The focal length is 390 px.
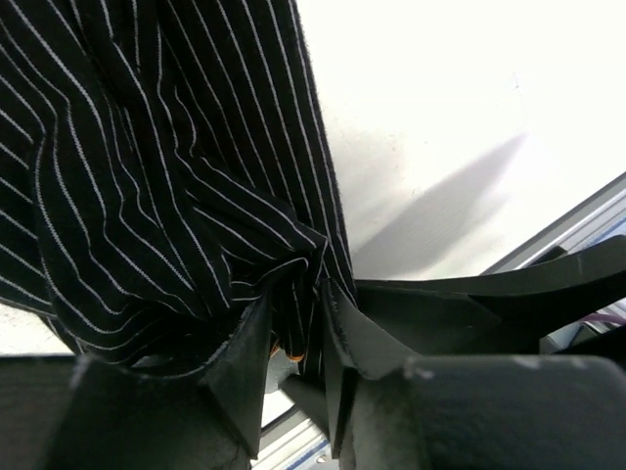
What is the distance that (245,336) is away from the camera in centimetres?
9.1

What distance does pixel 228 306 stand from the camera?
124mm

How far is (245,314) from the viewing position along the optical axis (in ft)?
0.339

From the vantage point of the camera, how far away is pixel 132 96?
0.305ft

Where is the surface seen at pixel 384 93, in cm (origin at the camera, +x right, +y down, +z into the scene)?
(2.6, -5.1, 13.5)

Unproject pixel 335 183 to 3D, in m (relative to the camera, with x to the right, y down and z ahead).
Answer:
(0.008, -0.019, 0.134)

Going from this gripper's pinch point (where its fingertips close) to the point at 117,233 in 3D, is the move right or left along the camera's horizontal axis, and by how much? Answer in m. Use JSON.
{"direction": "left", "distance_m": 0.049}

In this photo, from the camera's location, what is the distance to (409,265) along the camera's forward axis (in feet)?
0.714

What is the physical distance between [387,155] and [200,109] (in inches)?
3.12

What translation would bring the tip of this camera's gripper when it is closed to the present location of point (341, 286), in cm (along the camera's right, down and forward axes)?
(1.8, 0.2, 1.0)

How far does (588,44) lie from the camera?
18.0 cm

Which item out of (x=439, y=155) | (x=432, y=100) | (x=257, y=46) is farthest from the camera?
(x=439, y=155)

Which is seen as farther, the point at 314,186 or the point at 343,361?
the point at 314,186

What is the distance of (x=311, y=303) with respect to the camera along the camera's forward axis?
0.466 ft

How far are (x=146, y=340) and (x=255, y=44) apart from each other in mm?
96

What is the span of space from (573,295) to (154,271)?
143 millimetres

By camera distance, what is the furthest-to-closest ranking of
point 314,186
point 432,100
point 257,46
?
point 432,100 > point 314,186 > point 257,46

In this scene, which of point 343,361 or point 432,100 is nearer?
point 343,361

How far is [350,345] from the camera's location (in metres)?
0.084

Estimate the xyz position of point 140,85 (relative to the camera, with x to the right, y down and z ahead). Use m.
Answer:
(-0.041, -0.037, 0.092)

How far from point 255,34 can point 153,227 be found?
0.195 ft

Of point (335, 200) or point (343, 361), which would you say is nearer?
point (343, 361)

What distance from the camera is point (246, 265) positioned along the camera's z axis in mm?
129

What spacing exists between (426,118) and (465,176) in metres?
0.053

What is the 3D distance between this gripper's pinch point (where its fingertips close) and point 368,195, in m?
0.048

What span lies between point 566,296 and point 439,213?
3.01 inches

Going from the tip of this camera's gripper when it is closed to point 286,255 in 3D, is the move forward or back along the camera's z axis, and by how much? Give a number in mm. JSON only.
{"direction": "back", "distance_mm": 19}
